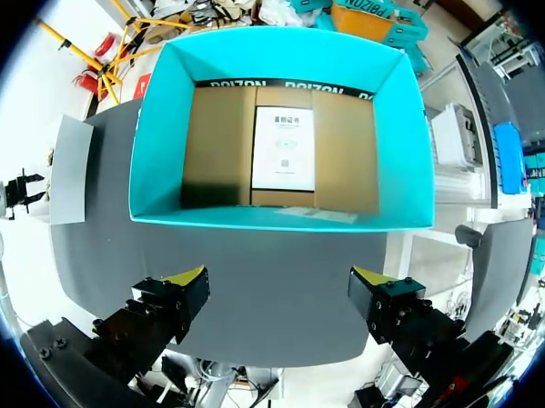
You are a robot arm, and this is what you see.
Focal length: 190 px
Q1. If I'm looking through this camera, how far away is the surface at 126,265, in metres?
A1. Roughly 0.362 metres.

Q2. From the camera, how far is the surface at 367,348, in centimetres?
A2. Roughly 40.6 centimetres.

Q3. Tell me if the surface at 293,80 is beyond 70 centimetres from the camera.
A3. No.

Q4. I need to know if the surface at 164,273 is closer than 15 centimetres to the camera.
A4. No.

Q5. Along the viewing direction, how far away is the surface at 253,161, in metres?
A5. Roughly 0.347 metres.

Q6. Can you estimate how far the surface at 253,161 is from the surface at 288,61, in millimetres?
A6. Roughly 197 millimetres.

